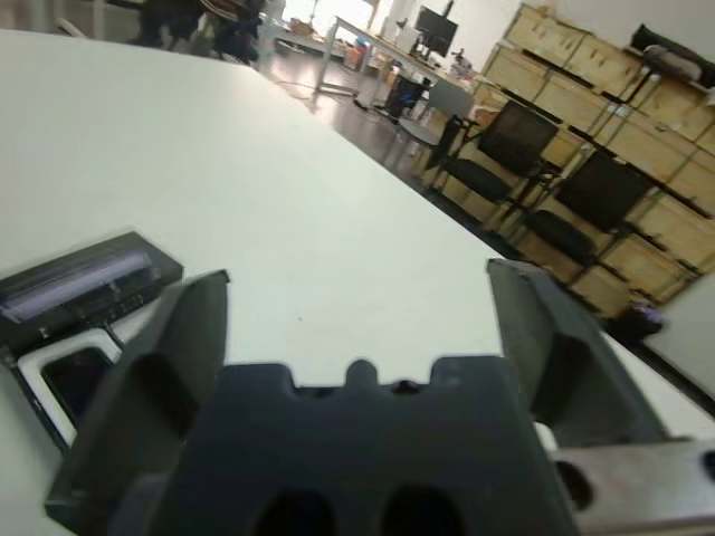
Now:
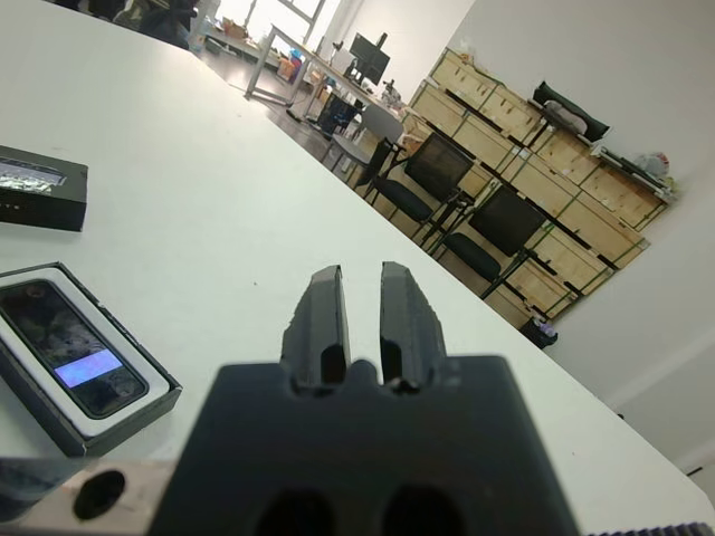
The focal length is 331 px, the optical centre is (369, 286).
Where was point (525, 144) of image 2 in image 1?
[623, 100]
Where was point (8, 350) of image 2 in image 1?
[54, 421]
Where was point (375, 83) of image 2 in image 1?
[443, 55]
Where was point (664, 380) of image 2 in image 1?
out of view
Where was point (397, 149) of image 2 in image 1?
[468, 124]
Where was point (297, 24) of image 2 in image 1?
[361, 9]
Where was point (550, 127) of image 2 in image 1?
[653, 77]
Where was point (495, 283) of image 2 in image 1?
[589, 264]
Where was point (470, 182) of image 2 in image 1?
[556, 150]
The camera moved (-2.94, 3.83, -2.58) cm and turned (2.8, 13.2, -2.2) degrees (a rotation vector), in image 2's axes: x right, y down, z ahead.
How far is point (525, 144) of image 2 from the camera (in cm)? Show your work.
Same point in image 1: (623, 100)
Lens distortion: small
With the camera's turn undone = (623, 100) rotated by (-2.8, -13.2, 2.2) degrees = (520, 150)
Disparity in y = 150 - 144 = 6 px, too small to triangulate
Depth by eye ≈ 278.6 cm
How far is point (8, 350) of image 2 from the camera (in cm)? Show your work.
Same point in image 1: (54, 421)
Lens distortion: too large to triangulate
Depth by eye ≈ 14.1 cm
